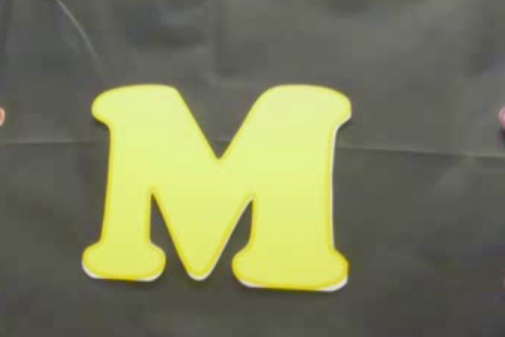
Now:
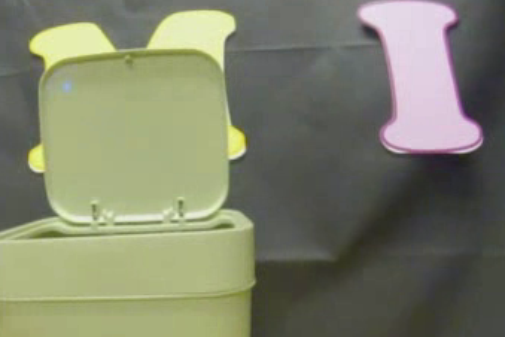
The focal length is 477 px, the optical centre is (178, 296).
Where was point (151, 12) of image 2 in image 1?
[246, 81]
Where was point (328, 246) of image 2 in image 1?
out of view
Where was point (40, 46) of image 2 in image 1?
[106, 111]
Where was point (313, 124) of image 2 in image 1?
[433, 256]
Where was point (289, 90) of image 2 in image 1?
[408, 209]
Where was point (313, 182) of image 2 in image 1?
[421, 328]
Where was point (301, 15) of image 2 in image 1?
[430, 107]
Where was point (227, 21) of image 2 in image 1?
[340, 105]
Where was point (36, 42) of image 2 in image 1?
[100, 104]
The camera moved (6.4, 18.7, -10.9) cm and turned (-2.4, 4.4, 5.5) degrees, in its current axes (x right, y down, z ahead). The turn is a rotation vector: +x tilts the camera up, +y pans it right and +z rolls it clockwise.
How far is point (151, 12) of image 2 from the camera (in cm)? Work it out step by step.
In image 1: (246, 81)
Lens distortion: too large to triangulate
Depth by eye ≈ 67.7 cm
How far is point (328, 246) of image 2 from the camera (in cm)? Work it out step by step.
In image 1: out of view, so can't triangulate
Depth by eye ≈ 68.6 cm
